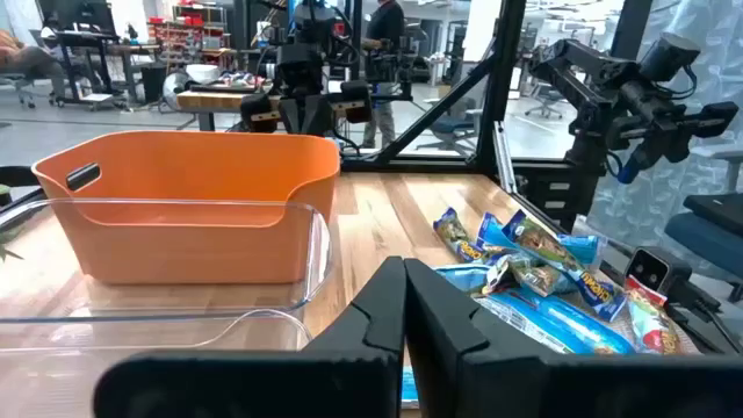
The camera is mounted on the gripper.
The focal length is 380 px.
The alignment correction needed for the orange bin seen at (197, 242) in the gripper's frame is 17.5 centimeters to the left and 8.8 centimeters down.
